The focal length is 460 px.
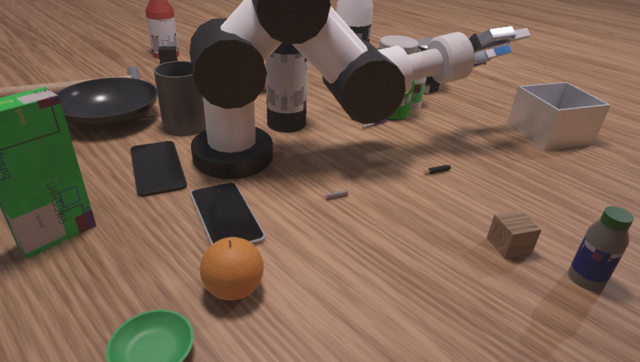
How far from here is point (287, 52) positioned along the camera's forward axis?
2.570ft

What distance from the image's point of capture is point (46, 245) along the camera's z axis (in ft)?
1.891

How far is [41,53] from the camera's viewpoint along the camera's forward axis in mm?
1164

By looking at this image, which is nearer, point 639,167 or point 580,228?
point 580,228

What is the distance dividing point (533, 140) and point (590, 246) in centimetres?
37.8

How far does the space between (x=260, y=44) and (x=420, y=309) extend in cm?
41.3

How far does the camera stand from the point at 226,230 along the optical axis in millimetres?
613

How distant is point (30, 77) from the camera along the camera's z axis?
1036mm

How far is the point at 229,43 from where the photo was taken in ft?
2.033

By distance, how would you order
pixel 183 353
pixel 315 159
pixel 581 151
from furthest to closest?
pixel 581 151 → pixel 315 159 → pixel 183 353

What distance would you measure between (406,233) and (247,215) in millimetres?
222

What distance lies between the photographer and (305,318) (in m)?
0.507

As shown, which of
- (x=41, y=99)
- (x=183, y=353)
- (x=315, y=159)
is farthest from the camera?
(x=315, y=159)

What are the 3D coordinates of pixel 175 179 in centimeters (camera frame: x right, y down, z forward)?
(-22.3, -0.3, 70.9)

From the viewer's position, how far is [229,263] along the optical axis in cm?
48.9

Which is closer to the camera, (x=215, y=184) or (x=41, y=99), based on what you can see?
(x=41, y=99)

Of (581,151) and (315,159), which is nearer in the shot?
(315,159)

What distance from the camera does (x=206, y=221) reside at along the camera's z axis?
0.627 meters

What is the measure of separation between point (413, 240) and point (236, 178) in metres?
0.291

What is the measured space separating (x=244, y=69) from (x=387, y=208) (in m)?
0.289

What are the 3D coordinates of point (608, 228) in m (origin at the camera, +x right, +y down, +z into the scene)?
(0.329, 0.055, 0.523)

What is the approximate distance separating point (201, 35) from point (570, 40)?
129.9 cm

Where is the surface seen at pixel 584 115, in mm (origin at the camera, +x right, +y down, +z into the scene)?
(479, -120, 832)
